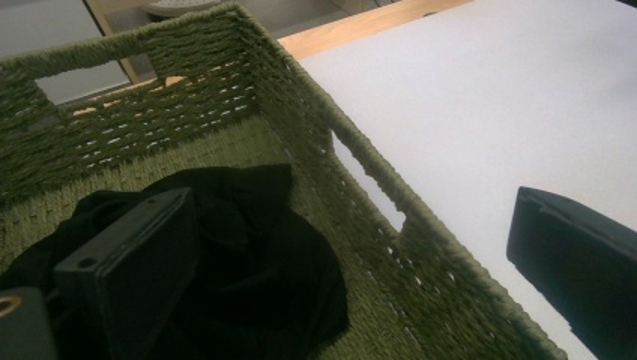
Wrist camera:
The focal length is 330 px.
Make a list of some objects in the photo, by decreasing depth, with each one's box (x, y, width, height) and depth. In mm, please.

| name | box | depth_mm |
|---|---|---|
| green woven basket | [0, 4, 566, 356] | 324 |
| black cloth | [0, 165, 349, 195] | 197 |

